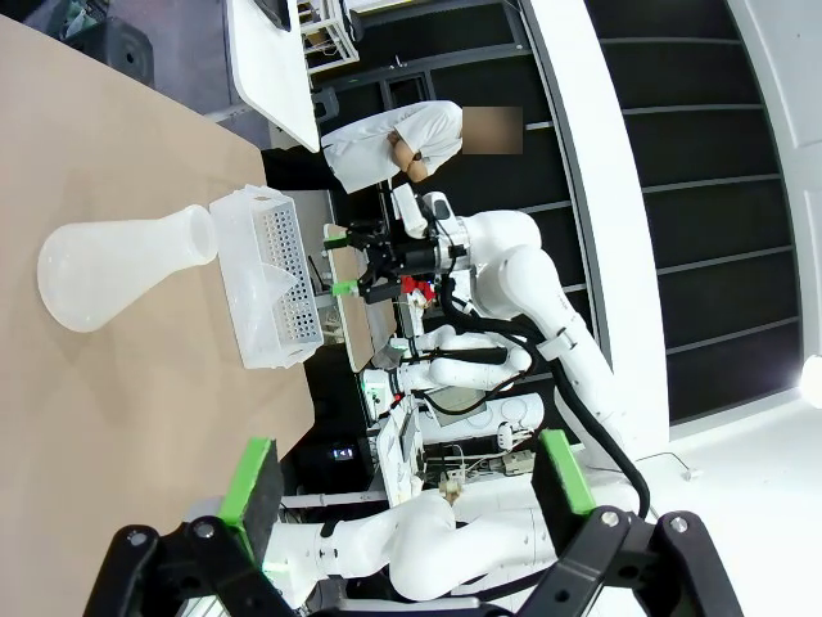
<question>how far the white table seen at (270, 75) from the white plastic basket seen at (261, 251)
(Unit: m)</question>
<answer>Roughly 0.521 m.</answer>
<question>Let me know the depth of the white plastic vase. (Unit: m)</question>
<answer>Its depth is about 0.370 m.</answer>
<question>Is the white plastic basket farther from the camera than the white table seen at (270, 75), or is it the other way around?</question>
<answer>The more distant is the white table.</answer>
